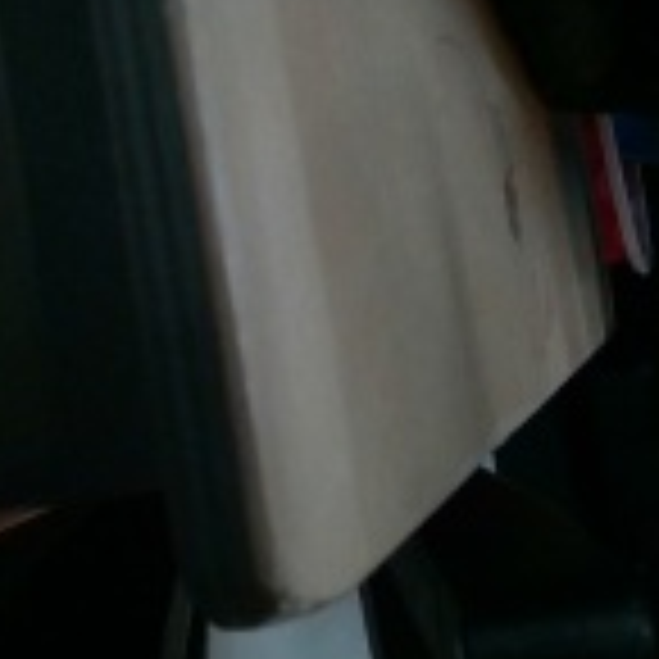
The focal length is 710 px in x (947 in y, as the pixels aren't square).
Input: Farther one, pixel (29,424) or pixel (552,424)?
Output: pixel (552,424)
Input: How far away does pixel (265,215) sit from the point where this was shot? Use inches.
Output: 2.2
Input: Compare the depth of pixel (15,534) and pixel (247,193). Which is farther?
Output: pixel (15,534)
